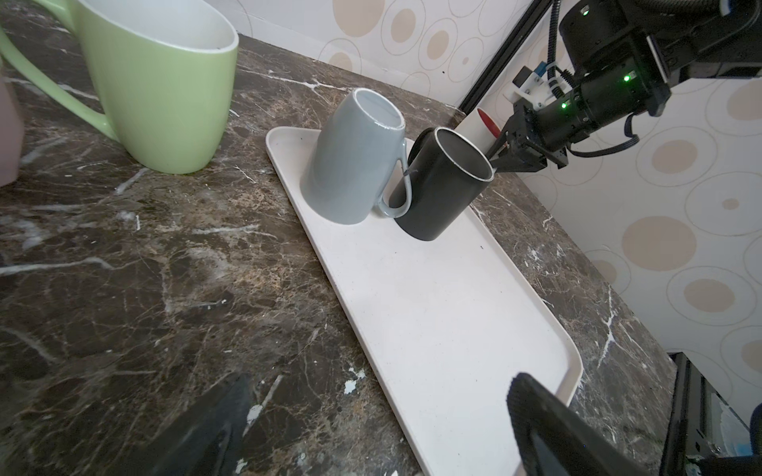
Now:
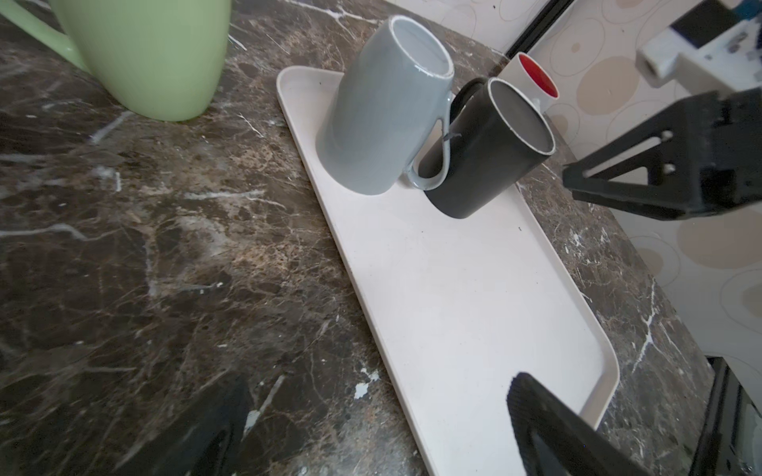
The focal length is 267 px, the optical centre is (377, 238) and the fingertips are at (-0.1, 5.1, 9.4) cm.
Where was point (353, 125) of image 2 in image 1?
[330, 169]
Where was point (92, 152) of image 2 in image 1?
[116, 200]
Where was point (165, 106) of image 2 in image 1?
[176, 162]
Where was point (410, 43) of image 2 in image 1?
[370, 106]
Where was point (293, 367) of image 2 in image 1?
[289, 368]
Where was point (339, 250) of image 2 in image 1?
[325, 270]
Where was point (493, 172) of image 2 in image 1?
[448, 199]
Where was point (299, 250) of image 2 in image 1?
[289, 271]
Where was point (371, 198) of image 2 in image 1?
[350, 227]
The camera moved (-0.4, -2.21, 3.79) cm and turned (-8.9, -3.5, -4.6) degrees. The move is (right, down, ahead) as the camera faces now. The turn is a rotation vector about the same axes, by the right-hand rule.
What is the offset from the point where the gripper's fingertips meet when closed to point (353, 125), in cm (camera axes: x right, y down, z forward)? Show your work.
In image 1: (330, 169)
Lens distortion: small
Without the rotation = (330, 169) rotated by (8.9, 3.5, 4.6) degrees = (352, 120)
Shift in y = 120 - 125 = -5 px, too small to triangulate
Depth: about 19.1 cm
Right of the camera: about -1.7 cm
Down from the camera: about -7.6 cm
From the fingertips = (right, down, depth) - fingertips = (-1.7, -7.6, 19.1) - (-0.1, 5.1, 9.4) = (-1.6, -12.7, 9.7) cm
Between the fingers? no
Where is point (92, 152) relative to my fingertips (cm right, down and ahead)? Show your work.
In image 1: (116, 200)
Lens distortion: small
Without the rotation = (116, 200) rotated by (8.9, 3.5, 4.6) degrees = (142, 140)
Shift in x = 142 - 92 = 50 px
Pixels from centre = 142 - 377 = -235 px
Depth = (focal length * move right - pixels from centre * move ahead) / shift = (267 * (-0.4) - (-235) * 3.79) / 50 = (-106.8 - (-890.65)) / 50 = 783.85 / 50 = 15.7 cm
Right of the camera: about -16.8 cm
Down from the camera: about -4.8 cm
From the fingertips = (right, down, depth) - fingertips = (-16.8, -4.8, 15.7) - (-0.1, 5.1, 9.4) = (-16.7, -9.9, 6.3) cm
Between the fingers? no
